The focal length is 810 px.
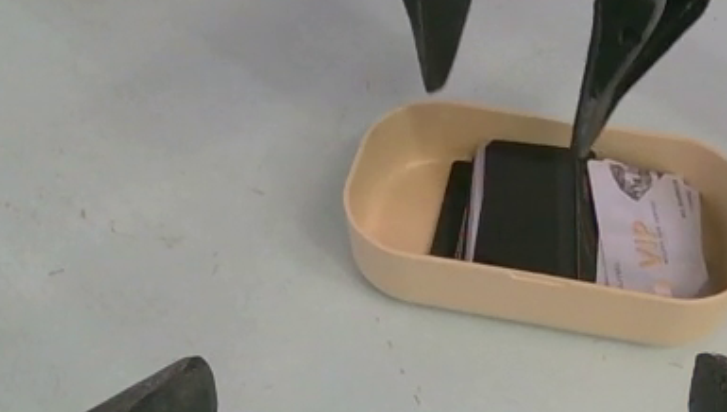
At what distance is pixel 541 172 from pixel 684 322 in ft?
0.339

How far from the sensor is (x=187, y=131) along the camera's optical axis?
472 mm

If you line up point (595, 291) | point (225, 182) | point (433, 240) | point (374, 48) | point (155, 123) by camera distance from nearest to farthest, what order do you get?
1. point (595, 291)
2. point (433, 240)
3. point (225, 182)
4. point (155, 123)
5. point (374, 48)

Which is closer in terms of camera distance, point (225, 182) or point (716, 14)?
point (225, 182)

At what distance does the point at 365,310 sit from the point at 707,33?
300mm

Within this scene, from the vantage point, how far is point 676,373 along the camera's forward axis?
35.0 cm

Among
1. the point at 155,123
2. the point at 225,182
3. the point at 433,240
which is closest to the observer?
the point at 433,240

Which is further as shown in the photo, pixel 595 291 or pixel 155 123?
pixel 155 123

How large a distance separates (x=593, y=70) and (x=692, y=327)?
0.130 m

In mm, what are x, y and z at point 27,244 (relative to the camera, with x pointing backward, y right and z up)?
(-425, -165, -21)

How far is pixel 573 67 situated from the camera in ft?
1.619

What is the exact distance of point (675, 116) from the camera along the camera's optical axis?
46.1 centimetres

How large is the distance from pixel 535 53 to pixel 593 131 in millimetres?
199

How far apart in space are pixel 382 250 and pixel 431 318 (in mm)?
47

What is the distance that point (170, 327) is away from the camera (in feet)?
1.266

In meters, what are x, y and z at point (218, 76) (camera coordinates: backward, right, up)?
(-0.502, -0.084, 0.075)

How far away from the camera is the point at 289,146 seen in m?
0.461

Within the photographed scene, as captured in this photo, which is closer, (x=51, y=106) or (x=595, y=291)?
(x=595, y=291)

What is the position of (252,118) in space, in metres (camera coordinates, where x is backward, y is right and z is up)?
(-0.478, -0.061, 0.049)

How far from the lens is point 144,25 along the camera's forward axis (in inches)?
21.17

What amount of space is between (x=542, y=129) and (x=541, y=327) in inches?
4.02

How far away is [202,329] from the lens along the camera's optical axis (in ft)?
1.259

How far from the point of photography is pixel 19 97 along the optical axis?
49.8cm
